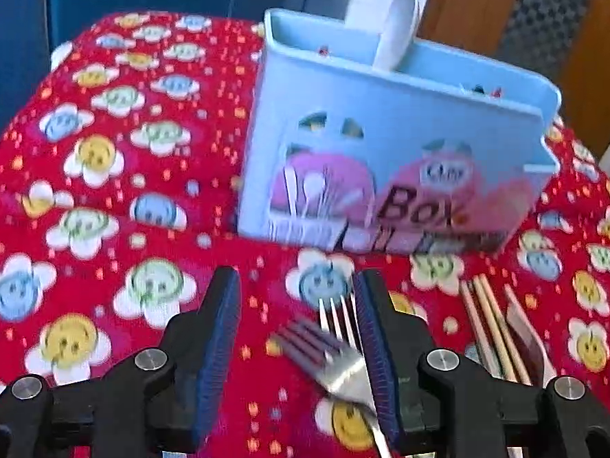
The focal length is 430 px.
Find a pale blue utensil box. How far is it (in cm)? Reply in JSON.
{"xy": [363, 159], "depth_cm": 20.5}
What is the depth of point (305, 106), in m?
0.19
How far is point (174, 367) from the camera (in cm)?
7.6
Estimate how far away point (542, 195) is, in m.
0.33
